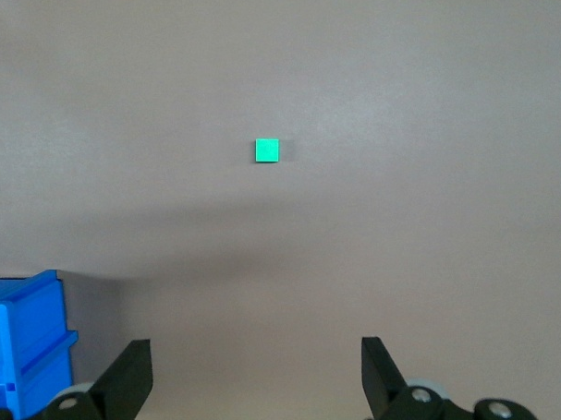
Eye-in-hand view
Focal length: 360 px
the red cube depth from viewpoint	Red cube not found
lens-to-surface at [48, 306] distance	59.6 cm
